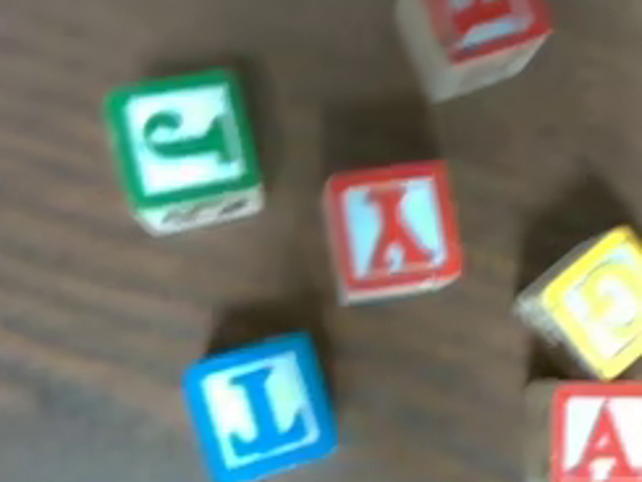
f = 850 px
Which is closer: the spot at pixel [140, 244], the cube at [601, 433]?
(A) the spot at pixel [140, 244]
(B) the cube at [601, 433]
B
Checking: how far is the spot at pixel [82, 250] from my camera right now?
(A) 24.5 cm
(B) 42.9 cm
A
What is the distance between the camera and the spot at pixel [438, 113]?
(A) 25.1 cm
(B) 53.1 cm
A
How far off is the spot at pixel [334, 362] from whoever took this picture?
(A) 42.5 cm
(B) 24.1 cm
B
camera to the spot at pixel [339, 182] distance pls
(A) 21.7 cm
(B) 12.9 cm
A
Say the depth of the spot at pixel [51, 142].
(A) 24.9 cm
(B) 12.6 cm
A
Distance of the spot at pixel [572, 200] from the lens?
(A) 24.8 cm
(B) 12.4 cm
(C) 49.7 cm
A
